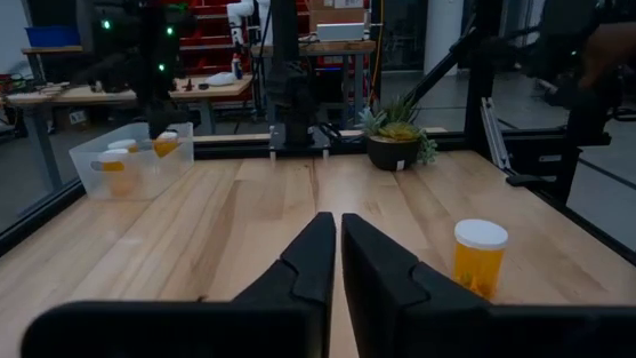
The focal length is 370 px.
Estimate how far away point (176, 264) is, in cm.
42.1
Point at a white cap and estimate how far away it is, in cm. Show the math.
Location: (481, 235)
Endpoints: (455, 235), (507, 235)
Apparent size = 507 − 455 = 52 px
True size ≈ 4.6 cm
Depth = focal length × true size / apparent size = 370 × 4.6 / 52 = 32.7 cm
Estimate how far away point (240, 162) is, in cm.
73.8
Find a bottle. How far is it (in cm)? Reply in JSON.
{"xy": [236, 69], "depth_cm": 227.4}
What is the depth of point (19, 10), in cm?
350.9
